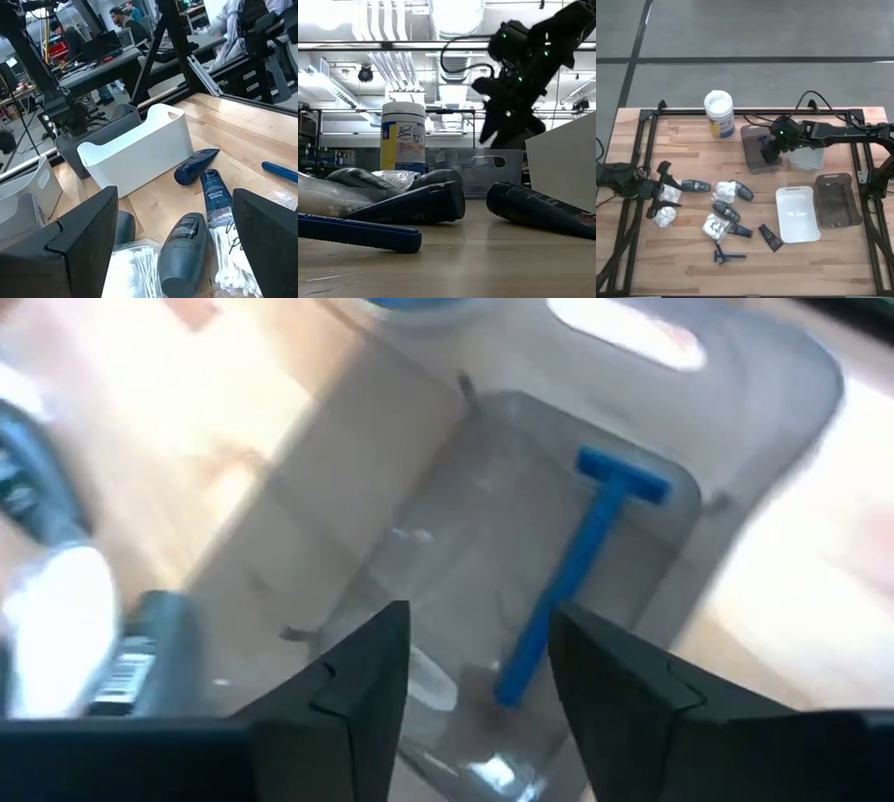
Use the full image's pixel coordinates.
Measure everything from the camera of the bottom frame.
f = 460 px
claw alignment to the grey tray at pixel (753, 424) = right 12 cm and up 4 cm
